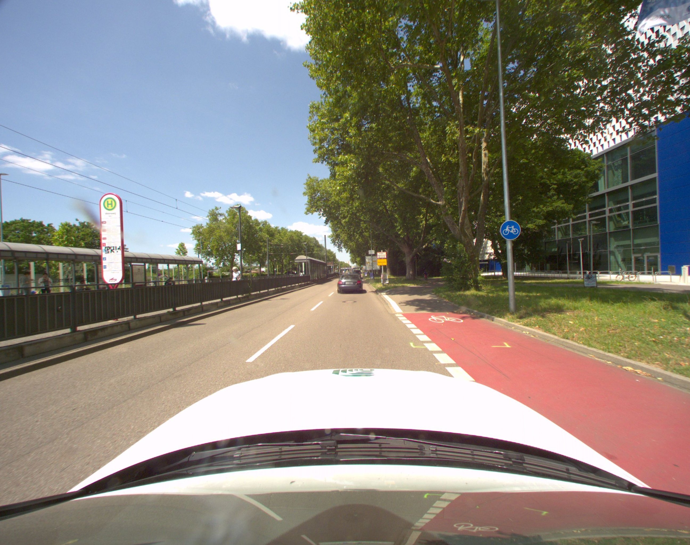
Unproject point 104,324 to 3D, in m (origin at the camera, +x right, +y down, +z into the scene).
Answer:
(-5.82, 1.25, 6.12)

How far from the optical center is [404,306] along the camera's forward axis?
11115 millimetres

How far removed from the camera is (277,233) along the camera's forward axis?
79459mm

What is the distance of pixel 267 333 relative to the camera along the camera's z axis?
657 centimetres

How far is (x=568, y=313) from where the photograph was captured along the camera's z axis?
6812 millimetres

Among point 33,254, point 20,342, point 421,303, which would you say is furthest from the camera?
point 33,254

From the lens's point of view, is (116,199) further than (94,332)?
Yes

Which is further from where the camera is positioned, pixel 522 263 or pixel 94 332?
pixel 522 263

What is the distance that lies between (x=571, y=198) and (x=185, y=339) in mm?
34779

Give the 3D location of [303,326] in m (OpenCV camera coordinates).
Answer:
(-1.33, 1.55, 7.34)

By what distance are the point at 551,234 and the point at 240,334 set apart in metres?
35.3

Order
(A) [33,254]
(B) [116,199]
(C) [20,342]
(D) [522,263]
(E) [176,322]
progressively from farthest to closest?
(D) [522,263] > (A) [33,254] > (E) [176,322] > (B) [116,199] > (C) [20,342]

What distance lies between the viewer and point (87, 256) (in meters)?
16.0

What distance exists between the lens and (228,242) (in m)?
55.5

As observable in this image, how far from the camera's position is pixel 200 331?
22.3ft

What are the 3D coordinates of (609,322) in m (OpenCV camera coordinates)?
(5.51, 1.08, 5.49)

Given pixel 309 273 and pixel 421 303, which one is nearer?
pixel 421 303

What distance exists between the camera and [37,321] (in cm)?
471

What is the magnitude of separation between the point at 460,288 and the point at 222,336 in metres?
12.5

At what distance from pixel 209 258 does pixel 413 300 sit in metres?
60.9

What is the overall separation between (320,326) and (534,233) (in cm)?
3370

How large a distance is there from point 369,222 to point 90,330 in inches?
1194

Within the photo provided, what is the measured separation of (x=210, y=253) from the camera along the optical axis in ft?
197
